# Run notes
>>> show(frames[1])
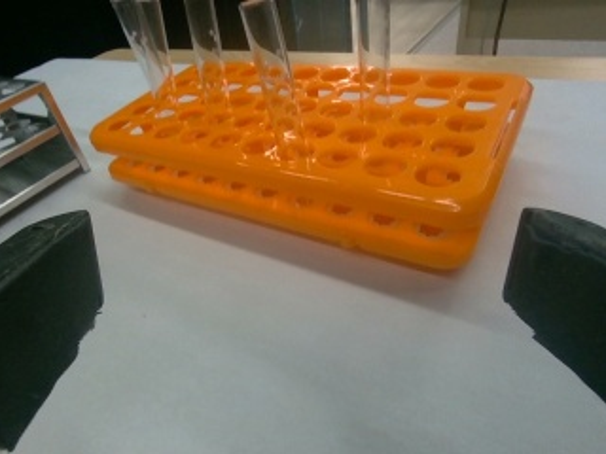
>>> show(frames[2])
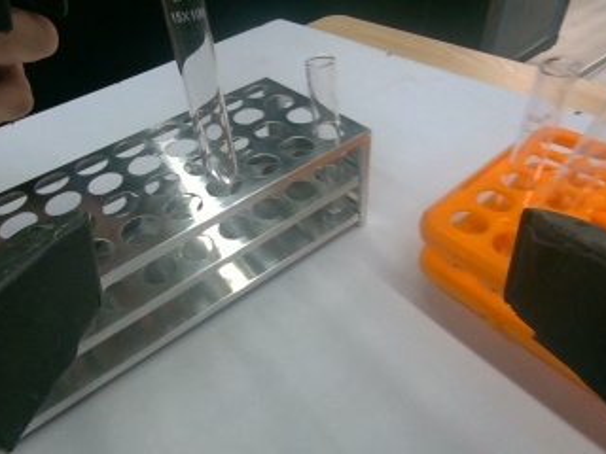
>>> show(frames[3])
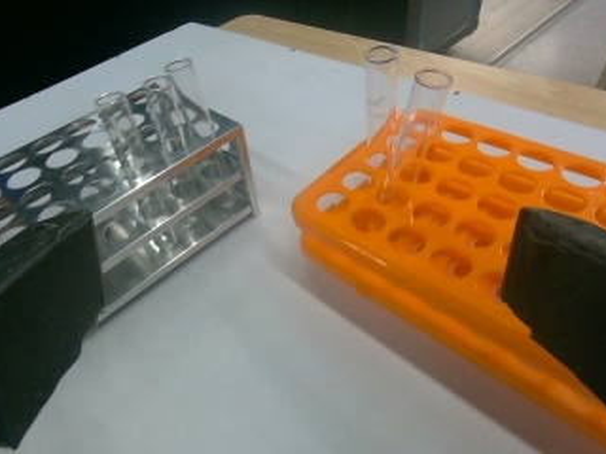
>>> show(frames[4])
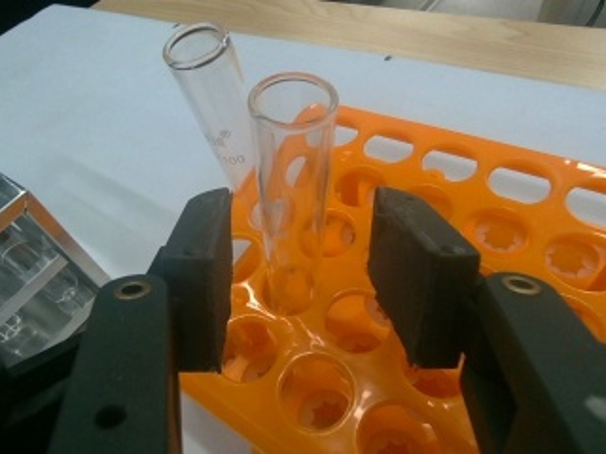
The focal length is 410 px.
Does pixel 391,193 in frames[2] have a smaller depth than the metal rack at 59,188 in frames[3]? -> no
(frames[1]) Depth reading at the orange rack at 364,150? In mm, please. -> 194
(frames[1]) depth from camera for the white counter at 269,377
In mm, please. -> 165
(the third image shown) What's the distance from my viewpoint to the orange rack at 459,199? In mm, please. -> 221
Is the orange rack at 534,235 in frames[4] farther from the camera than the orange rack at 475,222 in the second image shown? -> no
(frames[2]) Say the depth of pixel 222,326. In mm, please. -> 230
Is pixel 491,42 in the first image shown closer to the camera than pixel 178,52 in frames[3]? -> no
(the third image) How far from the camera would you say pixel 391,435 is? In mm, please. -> 185
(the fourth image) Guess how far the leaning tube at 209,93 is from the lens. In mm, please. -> 90
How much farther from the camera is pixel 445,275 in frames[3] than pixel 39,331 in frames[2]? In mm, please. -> 121
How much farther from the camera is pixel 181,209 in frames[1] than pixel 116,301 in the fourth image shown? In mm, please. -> 198
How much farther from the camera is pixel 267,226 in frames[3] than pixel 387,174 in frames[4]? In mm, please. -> 135
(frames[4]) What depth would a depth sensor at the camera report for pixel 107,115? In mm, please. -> 284
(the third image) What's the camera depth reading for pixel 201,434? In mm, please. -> 189
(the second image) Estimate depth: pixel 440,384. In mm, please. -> 202
